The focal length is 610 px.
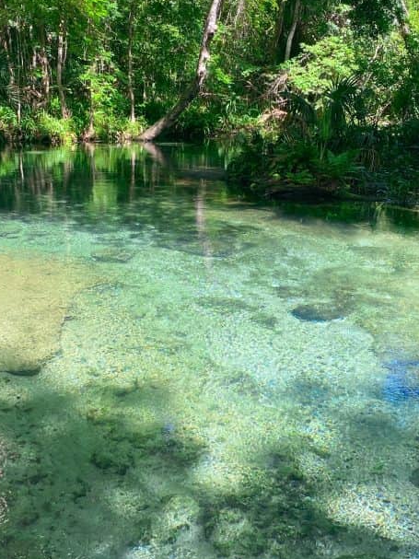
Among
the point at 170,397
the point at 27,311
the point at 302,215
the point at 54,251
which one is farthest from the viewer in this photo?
the point at 302,215

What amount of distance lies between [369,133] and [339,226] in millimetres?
4288

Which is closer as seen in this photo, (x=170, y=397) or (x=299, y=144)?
(x=170, y=397)

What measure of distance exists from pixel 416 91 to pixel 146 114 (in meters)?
13.4

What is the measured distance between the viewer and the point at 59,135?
19.7m

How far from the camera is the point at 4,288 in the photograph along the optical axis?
15.8 ft

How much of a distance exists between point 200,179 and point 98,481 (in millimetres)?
10398

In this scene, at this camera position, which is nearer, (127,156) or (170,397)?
(170,397)

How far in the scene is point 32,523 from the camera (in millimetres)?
2183

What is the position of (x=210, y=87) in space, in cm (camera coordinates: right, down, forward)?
(2, -684, 2172)

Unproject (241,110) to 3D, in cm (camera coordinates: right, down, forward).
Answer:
(113, -603, 2187)

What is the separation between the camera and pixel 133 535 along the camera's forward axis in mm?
2169

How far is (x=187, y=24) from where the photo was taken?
2169 cm

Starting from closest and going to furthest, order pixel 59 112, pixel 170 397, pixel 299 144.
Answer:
1. pixel 170 397
2. pixel 299 144
3. pixel 59 112

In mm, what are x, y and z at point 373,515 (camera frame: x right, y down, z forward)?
(609, 880, 2369)

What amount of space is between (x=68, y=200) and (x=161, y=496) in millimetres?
7615

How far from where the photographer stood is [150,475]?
2.54 m

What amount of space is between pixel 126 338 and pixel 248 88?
1887 centimetres

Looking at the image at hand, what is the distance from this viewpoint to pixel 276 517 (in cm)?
233

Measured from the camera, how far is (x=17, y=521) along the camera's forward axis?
86.0 inches

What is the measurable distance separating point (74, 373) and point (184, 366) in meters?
0.63

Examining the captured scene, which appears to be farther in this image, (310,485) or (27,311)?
(27,311)

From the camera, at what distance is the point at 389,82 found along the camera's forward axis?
49.3 feet
